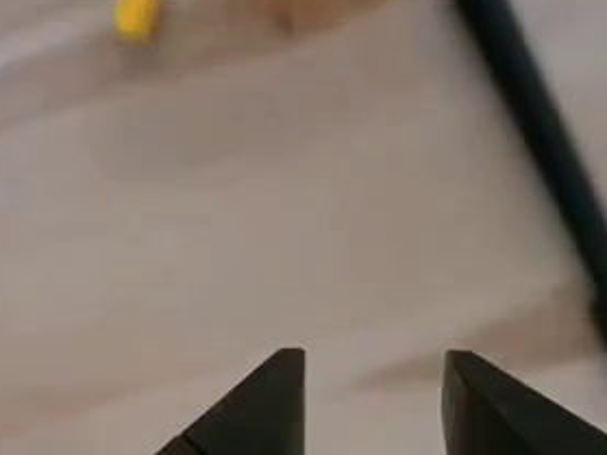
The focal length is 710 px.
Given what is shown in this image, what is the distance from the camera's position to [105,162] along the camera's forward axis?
16.7 cm

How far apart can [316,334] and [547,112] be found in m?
0.078

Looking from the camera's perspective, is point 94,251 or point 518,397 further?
point 94,251

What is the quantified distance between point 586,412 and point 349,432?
66mm

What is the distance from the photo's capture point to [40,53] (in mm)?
158

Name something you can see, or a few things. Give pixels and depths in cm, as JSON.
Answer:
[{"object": "black pen", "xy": [555, 160], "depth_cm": 16.5}]

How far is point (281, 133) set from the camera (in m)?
0.164

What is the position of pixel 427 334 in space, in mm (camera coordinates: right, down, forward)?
(32, 28, 182)

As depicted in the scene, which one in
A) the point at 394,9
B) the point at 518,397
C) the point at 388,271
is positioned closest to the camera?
the point at 518,397

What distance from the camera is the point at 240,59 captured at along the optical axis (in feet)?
0.521

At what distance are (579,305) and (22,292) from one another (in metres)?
0.142

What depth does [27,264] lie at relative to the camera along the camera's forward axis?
0.176 m

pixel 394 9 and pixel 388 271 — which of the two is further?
pixel 388 271

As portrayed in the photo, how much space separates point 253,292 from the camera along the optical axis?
7.01 inches

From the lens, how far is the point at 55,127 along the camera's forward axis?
6.46 inches

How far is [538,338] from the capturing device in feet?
0.597

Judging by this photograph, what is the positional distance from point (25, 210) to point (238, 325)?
5.9cm

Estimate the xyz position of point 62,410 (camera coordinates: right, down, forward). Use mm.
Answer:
(-66, 50, 191)
